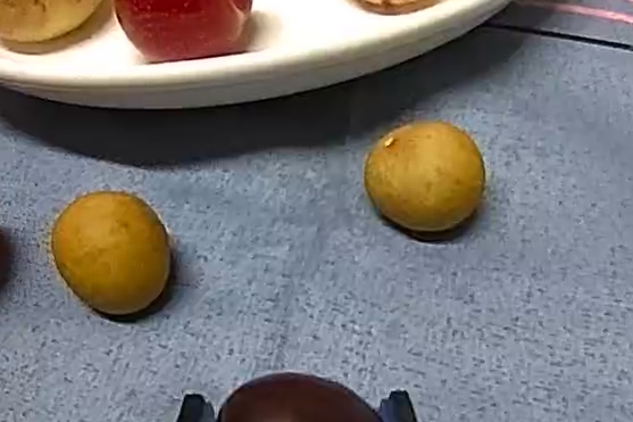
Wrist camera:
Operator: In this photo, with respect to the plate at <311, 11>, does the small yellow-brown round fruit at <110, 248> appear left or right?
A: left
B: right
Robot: A
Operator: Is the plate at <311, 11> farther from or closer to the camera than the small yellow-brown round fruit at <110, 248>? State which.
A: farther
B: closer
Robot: A
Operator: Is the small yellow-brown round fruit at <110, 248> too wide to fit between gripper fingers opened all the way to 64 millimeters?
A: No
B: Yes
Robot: A
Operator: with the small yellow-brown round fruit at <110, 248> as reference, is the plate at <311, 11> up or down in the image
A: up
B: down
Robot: A
